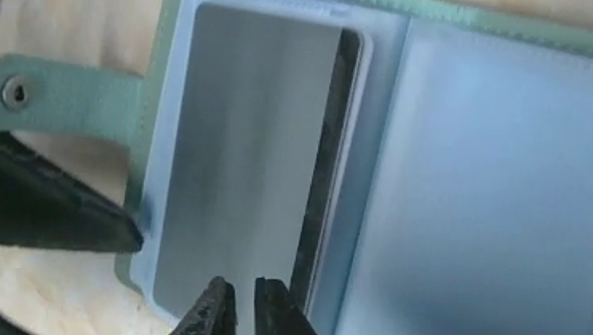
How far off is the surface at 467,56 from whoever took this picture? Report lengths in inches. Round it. Around 5 inches.
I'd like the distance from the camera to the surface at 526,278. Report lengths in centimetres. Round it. 12 centimetres, roughly.
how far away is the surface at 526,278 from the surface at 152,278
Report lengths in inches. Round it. It's about 4 inches.
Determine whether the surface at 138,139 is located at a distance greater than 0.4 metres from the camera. no
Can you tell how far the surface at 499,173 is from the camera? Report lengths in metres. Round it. It's roughly 0.13 metres from the lens.
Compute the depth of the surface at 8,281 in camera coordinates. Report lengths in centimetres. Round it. I'd say 27 centimetres.
